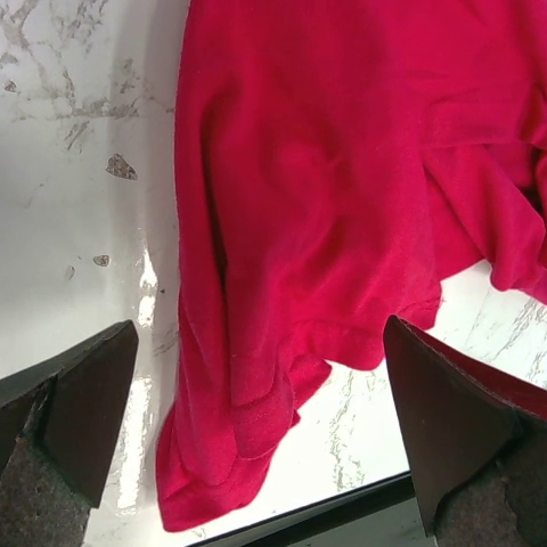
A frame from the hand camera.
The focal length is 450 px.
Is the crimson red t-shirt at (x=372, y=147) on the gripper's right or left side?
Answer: right
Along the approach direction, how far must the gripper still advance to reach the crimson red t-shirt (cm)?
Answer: 5.4 cm
